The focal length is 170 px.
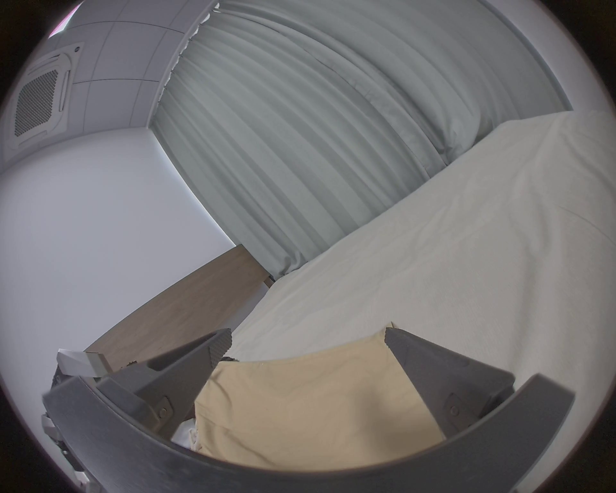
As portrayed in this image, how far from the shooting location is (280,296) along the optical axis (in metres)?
0.884

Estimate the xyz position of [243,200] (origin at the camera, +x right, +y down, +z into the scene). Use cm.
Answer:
(-51.6, -37.8, 125.9)

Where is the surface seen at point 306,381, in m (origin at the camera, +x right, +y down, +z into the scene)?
(-0.001, 0.222, 0.232)

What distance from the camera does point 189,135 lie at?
1.172 meters

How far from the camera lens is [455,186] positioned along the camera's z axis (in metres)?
0.425

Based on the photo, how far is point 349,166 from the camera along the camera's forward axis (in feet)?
2.866

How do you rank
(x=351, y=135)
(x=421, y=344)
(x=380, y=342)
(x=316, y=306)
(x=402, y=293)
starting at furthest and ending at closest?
(x=351, y=135)
(x=316, y=306)
(x=402, y=293)
(x=380, y=342)
(x=421, y=344)

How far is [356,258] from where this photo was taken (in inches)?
23.63

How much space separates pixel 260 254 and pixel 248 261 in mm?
143

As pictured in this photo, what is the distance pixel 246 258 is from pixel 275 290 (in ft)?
1.562

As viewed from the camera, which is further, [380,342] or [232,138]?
[232,138]

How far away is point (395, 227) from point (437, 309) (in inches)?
17.53

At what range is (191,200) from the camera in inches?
54.24

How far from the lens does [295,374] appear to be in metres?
0.263

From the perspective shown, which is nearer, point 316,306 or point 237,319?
point 316,306

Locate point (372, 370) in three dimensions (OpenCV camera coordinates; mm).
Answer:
(85, 160, 176)

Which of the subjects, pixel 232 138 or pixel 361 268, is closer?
pixel 361 268

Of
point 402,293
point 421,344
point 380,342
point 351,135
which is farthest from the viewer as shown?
point 351,135

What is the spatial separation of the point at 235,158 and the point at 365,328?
1366 millimetres

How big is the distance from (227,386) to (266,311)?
19.38 inches

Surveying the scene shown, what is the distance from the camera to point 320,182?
0.985 metres

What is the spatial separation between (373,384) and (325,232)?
0.992 metres

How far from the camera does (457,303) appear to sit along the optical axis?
0.166 meters
